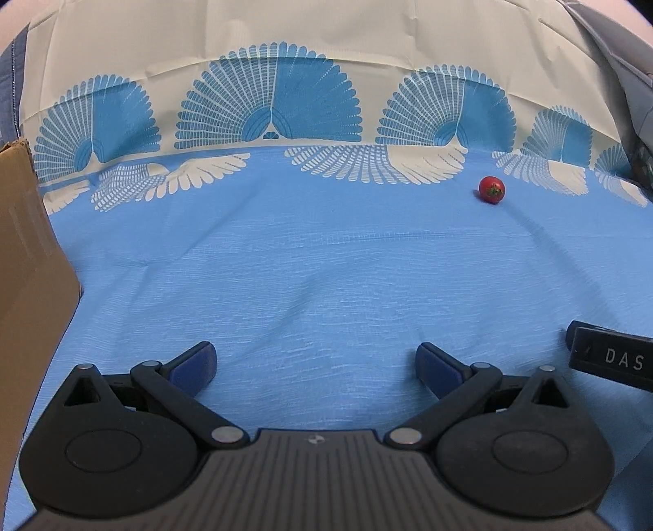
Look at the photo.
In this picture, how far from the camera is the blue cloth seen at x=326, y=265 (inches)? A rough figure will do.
8 in, roughly.
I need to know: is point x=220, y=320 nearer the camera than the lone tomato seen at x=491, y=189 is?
yes
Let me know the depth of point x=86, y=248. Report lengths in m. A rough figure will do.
Close to 0.24 m.
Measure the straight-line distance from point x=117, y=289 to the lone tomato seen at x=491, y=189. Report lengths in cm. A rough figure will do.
The distance is about 36 cm.
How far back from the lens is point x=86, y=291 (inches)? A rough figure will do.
7 in or so.
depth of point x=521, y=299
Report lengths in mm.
Roughly 169 mm.
